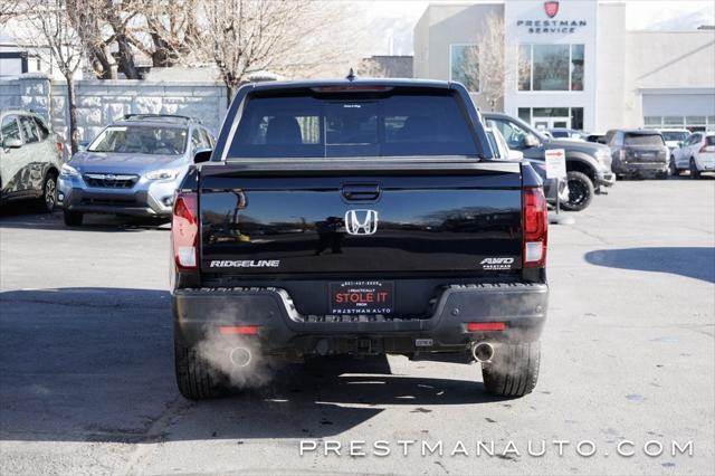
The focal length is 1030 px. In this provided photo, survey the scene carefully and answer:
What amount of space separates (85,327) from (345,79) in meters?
3.34

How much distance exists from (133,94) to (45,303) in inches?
578

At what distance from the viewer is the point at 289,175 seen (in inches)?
212

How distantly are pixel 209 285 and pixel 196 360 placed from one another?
2.26 feet

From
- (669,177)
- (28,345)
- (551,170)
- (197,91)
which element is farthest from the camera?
(669,177)

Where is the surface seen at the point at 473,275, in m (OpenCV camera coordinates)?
(0.62, 0.20, 5.48)

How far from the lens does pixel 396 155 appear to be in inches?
261

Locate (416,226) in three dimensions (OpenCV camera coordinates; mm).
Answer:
(307, -61, 5391)

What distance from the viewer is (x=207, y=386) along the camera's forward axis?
612cm

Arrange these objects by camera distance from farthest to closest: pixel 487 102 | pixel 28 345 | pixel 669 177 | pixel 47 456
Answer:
pixel 487 102 → pixel 669 177 → pixel 28 345 → pixel 47 456

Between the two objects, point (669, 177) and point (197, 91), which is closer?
point (197, 91)

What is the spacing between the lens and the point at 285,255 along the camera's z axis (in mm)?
5402

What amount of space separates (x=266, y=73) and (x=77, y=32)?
576 cm

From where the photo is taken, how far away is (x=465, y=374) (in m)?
7.10

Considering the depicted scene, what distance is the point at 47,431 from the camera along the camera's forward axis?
570 centimetres

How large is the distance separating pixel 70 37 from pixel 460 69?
154 ft

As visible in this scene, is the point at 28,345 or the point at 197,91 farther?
the point at 197,91

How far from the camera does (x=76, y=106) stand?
23.6 meters

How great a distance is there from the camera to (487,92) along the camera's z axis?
6169 centimetres

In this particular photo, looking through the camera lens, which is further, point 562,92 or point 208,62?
point 562,92

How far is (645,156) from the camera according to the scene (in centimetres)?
3478

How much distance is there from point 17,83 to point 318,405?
1980 centimetres

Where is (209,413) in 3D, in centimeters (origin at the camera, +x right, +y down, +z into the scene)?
(-88, 104, 609)
